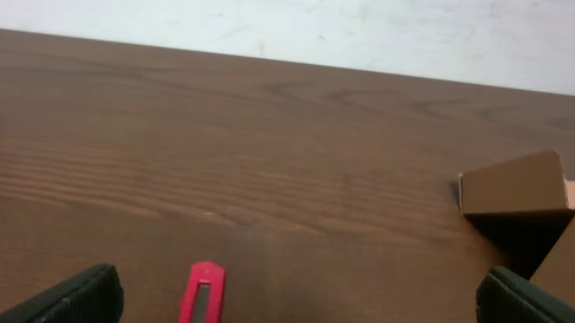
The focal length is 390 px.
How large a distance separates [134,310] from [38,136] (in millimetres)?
236

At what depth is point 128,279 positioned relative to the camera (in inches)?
10.55

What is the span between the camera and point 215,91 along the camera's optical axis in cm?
49.4

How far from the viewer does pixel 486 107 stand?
0.530 meters

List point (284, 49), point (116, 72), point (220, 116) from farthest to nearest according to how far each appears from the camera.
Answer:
point (284, 49) > point (116, 72) > point (220, 116)

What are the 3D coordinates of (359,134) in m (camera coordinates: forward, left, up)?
(0.444, -0.083, 0.032)

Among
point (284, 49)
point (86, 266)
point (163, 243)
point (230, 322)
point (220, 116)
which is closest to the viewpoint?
point (230, 322)

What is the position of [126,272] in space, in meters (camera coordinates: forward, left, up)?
(0.272, 0.113, -0.077)

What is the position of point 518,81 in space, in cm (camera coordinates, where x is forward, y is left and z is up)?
(56.9, -35.2, 12.2)

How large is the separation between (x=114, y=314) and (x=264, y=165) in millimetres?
284

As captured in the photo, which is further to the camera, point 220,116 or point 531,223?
point 220,116

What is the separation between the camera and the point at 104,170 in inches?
13.98

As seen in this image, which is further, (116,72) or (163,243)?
(116,72)

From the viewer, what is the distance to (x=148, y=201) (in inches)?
12.92

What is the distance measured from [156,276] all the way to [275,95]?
0.956 feet

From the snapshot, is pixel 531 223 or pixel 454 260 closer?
pixel 531 223

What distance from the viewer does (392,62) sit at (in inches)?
22.35

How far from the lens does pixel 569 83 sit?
0.565m

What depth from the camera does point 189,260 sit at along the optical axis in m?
0.285

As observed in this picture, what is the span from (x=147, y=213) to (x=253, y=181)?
97 millimetres

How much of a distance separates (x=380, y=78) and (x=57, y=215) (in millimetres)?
447

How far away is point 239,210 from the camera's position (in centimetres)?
33.1

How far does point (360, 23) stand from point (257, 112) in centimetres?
21.0
